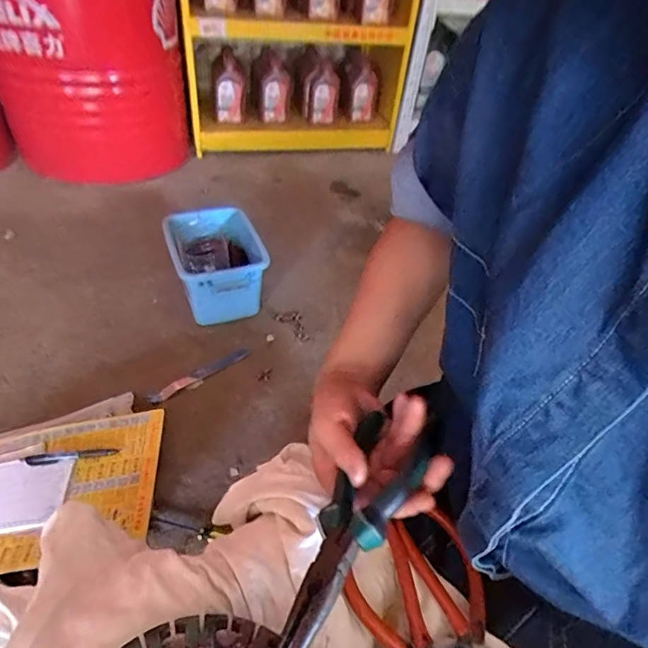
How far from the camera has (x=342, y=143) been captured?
1.75 meters

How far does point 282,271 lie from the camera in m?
1.21

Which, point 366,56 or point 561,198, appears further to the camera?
point 366,56

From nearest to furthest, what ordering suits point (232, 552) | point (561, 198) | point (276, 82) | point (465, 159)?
1. point (561, 198)
2. point (465, 159)
3. point (232, 552)
4. point (276, 82)

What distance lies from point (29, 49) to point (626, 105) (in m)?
1.37

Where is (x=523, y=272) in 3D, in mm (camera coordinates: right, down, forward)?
(94, -24, 217)

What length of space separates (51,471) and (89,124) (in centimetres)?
111.5

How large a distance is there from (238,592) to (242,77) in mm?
1711

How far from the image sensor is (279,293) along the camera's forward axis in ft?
3.73

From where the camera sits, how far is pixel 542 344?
218mm

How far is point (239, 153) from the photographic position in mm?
1605

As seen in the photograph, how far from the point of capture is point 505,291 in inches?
8.91

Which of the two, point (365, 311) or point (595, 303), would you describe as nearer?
point (595, 303)

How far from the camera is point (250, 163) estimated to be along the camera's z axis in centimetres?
157.3

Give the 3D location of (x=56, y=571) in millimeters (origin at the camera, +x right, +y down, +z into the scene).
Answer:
(-194, 179, 334)

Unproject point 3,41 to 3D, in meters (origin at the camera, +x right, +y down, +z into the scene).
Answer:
(-0.726, -0.641, 1.046)

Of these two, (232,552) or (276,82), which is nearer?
(232,552)

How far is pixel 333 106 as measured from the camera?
5.723ft

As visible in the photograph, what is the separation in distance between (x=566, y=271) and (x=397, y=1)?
1683mm

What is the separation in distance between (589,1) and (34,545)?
729 mm

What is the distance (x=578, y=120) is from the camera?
0.661 feet

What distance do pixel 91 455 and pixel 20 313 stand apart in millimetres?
496

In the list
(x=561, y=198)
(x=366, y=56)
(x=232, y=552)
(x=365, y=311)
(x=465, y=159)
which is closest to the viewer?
(x=561, y=198)
